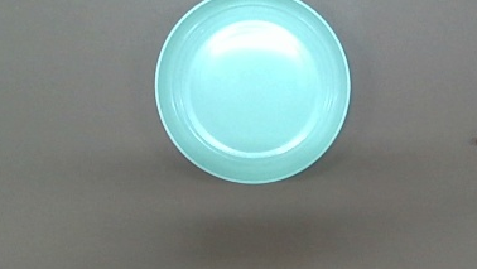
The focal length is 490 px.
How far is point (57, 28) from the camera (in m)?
0.51
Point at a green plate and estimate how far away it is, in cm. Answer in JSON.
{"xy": [253, 71], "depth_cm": 51.3}
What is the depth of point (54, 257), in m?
0.54
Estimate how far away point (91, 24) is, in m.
0.51
